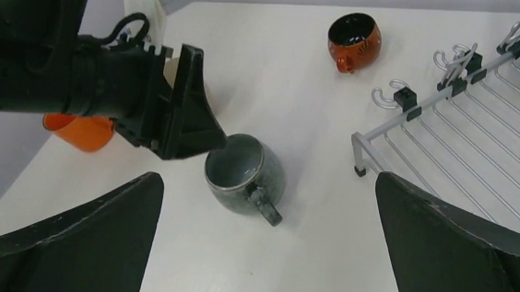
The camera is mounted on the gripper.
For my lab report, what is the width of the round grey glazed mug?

11.1 cm

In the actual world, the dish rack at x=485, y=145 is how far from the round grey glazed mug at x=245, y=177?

30.0 cm

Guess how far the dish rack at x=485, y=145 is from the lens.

44.4 cm

